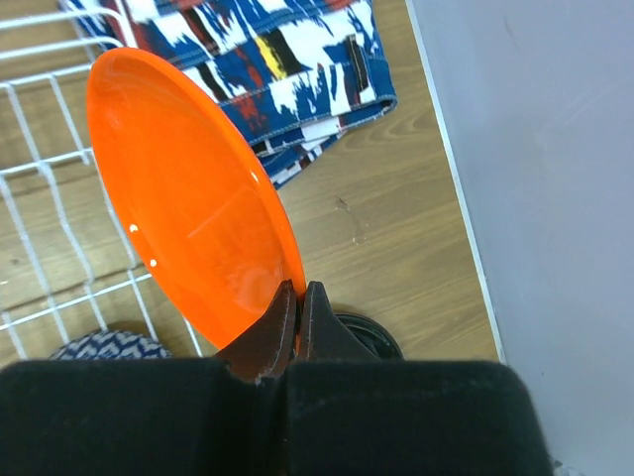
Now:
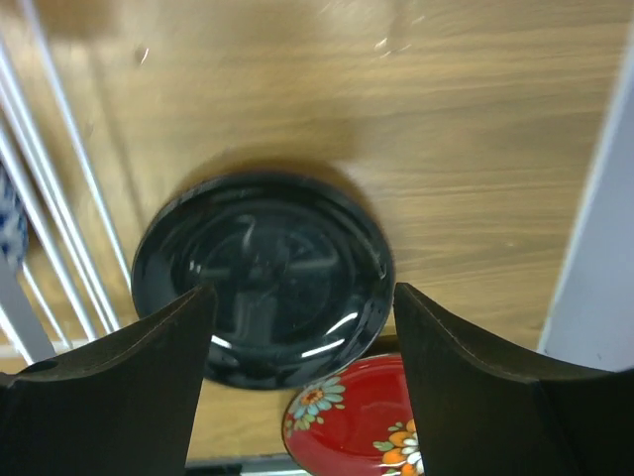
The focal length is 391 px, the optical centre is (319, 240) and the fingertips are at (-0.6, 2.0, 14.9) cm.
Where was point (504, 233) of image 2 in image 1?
[450, 313]
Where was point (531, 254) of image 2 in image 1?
[470, 320]
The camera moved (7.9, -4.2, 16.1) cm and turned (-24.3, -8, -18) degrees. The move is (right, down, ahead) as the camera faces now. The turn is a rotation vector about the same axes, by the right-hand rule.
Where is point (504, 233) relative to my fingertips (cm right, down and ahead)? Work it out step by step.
Match in image 1: (450, 313)
Lens distortion: small
With the camera's turn undone = (450, 313) rotated by (24.3, 8, 18) degrees = (508, 195)
Shift in y = 195 - 233 = -38 px
Pixels from centre = 195 - 240 = -45 px
Depth = (focal length * move down - pixels from centre * move ahead) / shift = (391 * (-4.2) - (-45) * 16.1) / (-38) = (-1642.2 - (-724.5)) / (-38) = -917.7 / (-38) = 24.2 cm
Right of the camera = (x - centre x) * depth / focal length = (504 - 319) * 24.2 / 391 = 11.5 cm
Down from the camera = (y - centre y) * depth / focal length = (233 - 240) * 24.2 / 391 = -0.4 cm
Offset = (right, down, depth) - fingertips = (11.5, -0.4, 24.2) - (-0.6, 2.0, 14.9) = (12.1, -2.4, 9.3) cm
Between the fingers? no
